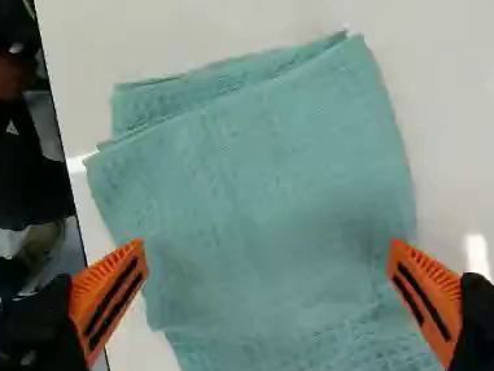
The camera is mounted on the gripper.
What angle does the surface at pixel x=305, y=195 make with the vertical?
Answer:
Approx. 87°.
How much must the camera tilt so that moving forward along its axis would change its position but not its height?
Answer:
Approx. 80°.
